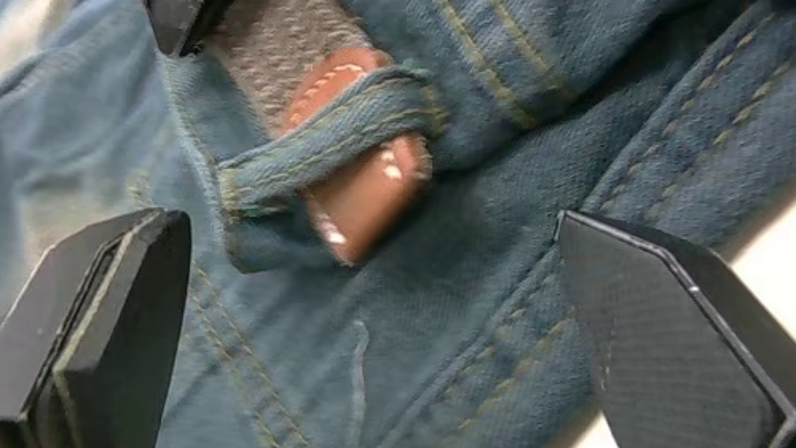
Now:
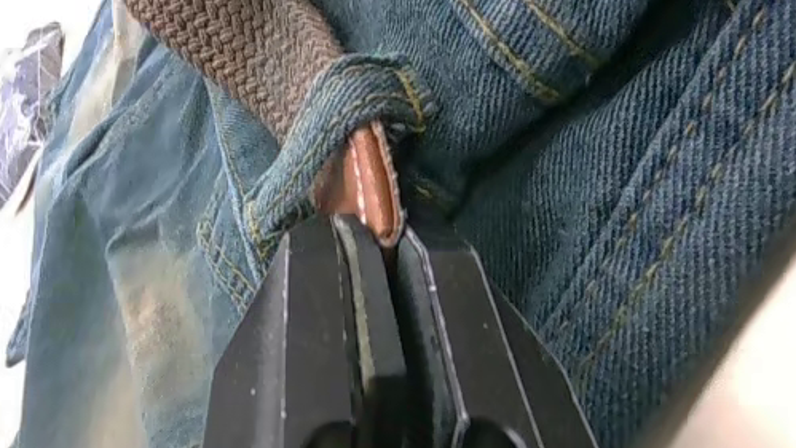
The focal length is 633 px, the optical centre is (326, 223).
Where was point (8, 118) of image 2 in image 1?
out of view
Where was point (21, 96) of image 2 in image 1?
out of view
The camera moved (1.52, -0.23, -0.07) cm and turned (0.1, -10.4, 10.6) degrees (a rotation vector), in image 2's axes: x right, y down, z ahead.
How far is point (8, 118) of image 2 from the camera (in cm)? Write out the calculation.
Same point in image 1: out of view, so can't triangulate
Depth ≈ 65.3 cm
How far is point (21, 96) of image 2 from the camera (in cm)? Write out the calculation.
Same point in image 1: out of view, so can't triangulate
Depth ≈ 64.6 cm
